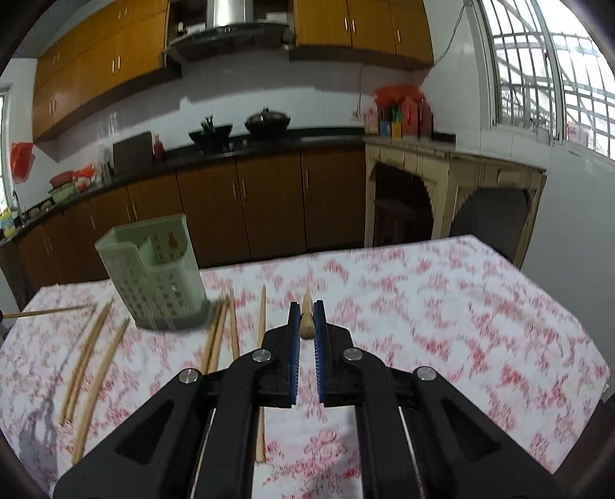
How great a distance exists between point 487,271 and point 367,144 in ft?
3.663

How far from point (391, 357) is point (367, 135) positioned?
6.394 ft

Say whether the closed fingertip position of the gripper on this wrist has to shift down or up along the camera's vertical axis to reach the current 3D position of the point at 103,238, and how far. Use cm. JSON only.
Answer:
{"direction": "up", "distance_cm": 5.1}

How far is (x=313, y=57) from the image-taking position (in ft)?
4.622

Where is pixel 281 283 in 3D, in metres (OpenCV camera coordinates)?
(-0.042, 0.055, 0.384)

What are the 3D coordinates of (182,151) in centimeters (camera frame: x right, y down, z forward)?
(-101.3, -79.4, 162.1)

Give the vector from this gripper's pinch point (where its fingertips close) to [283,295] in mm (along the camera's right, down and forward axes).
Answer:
(-38, 34, 227)

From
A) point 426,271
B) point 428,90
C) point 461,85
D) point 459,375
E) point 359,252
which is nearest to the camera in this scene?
point 459,375

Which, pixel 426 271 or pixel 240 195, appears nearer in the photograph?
pixel 426 271

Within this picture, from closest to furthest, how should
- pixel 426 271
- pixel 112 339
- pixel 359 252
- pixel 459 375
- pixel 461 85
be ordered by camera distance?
pixel 459 375, pixel 112 339, pixel 426 271, pixel 359 252, pixel 461 85

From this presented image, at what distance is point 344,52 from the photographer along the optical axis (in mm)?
1273

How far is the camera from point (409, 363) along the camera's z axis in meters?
0.231

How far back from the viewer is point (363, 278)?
15.15 inches

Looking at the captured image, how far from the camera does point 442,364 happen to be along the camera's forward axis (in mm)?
221

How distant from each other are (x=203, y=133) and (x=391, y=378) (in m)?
1.584

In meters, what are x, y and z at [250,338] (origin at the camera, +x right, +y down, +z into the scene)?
(-0.072, 0.113, 0.282)

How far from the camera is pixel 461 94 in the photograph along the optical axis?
3.794 ft

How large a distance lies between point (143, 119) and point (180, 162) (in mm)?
826

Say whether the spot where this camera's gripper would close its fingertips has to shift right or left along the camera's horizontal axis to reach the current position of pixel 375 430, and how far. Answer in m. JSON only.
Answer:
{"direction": "right", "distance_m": 0.016}

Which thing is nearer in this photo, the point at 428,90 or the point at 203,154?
the point at 203,154

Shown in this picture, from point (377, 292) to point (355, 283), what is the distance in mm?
41

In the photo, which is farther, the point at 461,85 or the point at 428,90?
the point at 428,90

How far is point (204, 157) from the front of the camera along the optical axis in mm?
1223

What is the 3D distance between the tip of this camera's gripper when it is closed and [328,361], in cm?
5.2

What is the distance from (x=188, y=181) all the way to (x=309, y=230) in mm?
836

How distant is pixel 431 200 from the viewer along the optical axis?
78.0 cm

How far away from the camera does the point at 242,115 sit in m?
1.603
